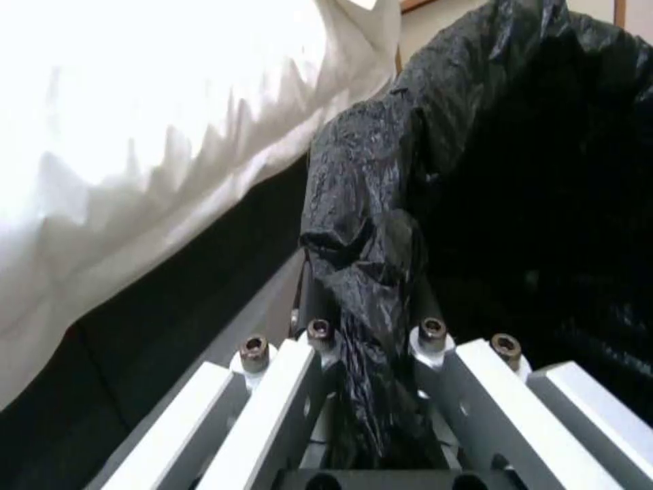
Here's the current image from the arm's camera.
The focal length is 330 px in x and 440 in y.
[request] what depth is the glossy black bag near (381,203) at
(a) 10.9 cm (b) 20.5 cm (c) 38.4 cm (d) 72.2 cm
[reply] a
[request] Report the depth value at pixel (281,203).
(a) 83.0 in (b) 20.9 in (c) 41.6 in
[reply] b
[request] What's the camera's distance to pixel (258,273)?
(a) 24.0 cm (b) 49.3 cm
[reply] b
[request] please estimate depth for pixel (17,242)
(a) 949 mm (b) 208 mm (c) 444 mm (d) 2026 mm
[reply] b
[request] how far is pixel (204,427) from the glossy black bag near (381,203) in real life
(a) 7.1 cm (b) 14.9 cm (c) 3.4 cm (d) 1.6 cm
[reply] a
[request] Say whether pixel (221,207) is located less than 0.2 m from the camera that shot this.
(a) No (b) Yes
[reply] a
